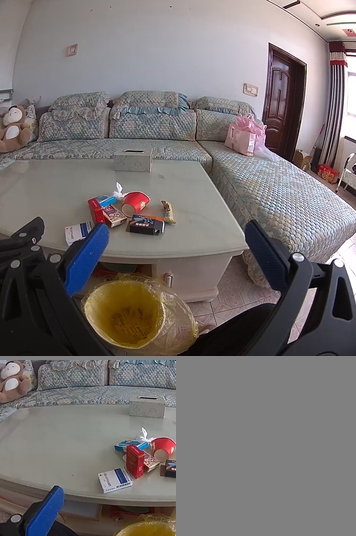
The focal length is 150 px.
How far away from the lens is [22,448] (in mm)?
641

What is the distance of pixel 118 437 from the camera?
1.999ft

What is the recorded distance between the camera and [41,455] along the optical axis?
1.918 ft

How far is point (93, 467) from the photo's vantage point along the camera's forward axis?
49.0cm

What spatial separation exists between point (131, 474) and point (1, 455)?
57.4cm

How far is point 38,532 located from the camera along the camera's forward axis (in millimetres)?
80

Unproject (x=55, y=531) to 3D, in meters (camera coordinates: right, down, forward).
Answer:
(-0.095, 0.215, 0.345)

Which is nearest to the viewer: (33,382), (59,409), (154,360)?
(59,409)

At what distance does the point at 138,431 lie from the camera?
626mm

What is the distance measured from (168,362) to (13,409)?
1776mm

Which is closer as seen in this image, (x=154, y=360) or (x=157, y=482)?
(x=157, y=482)

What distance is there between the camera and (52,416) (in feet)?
2.911

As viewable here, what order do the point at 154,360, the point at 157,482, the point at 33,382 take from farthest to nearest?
the point at 33,382
the point at 154,360
the point at 157,482

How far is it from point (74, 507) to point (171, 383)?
154.8cm

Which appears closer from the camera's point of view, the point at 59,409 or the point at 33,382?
the point at 59,409

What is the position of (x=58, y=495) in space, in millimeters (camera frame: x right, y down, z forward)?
(-24, 36, 111)

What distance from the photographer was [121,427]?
0.675 meters

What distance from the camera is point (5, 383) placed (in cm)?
163.4

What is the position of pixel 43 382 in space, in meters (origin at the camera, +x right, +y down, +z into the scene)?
(-0.634, -0.841, 1.817)

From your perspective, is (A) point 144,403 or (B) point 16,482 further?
(A) point 144,403

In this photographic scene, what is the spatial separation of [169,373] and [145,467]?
1.454m

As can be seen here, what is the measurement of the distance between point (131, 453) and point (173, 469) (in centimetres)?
13.9

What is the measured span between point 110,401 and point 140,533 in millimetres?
1000
